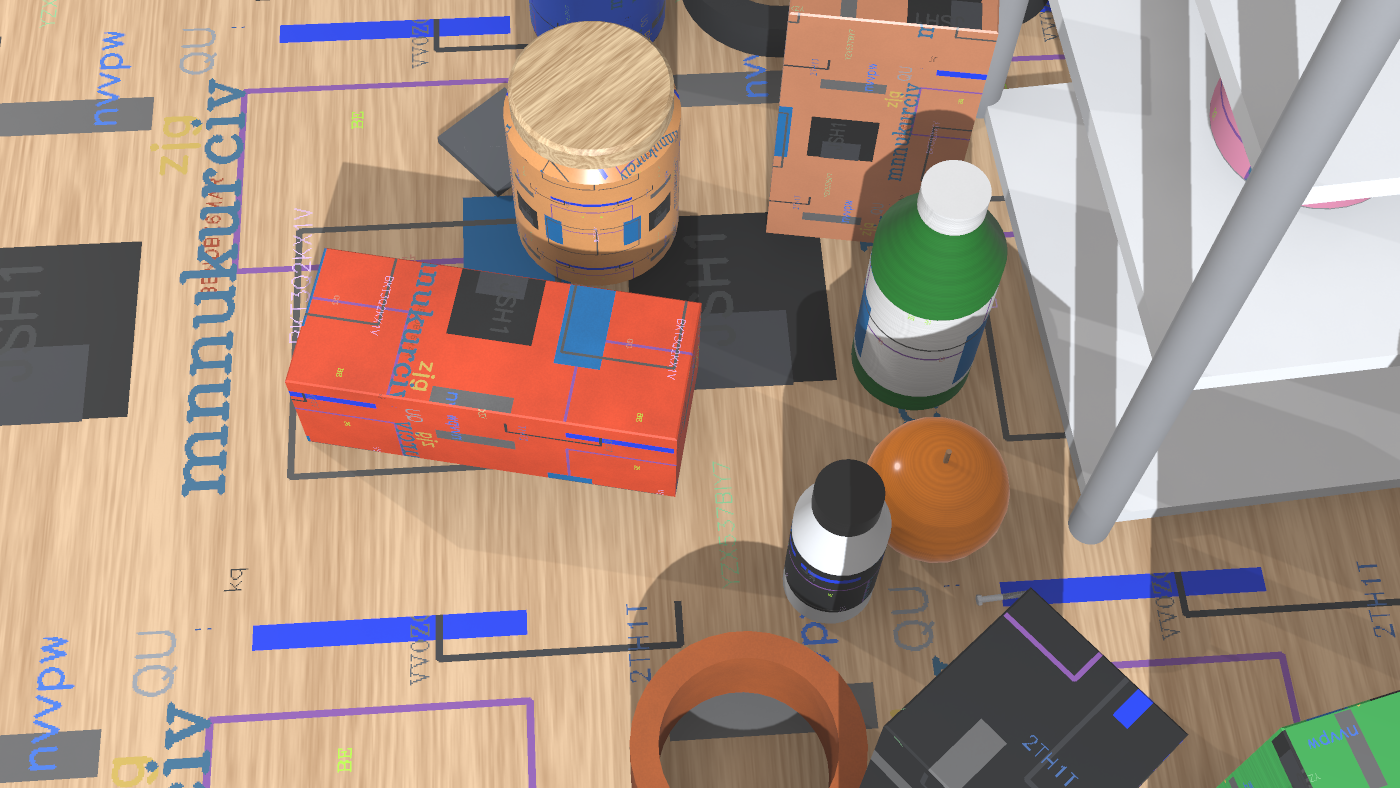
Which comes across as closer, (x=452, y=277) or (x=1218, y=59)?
(x=1218, y=59)

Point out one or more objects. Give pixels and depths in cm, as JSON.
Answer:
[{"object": "bolt", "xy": [998, 597], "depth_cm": 83.2}]

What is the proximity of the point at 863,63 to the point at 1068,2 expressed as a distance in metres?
0.10

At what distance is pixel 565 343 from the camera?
81.9cm

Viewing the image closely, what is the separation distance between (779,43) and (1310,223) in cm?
32.1

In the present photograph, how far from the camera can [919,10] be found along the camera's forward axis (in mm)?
770

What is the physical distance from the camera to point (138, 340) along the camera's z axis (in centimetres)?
88.6

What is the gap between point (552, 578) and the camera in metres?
0.83

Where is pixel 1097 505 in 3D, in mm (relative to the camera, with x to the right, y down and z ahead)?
(181, 51, 813)

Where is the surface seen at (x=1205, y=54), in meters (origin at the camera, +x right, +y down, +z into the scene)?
(0.225, -0.151, 0.797)

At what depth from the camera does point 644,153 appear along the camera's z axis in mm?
819

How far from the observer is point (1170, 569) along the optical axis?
84.4cm

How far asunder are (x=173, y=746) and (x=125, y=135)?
335 mm

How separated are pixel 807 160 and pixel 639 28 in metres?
0.15

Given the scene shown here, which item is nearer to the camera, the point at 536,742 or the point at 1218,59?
the point at 1218,59

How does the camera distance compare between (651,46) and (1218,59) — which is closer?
(1218,59)

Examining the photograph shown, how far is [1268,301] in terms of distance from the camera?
739 millimetres

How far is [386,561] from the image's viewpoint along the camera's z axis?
83.6 centimetres
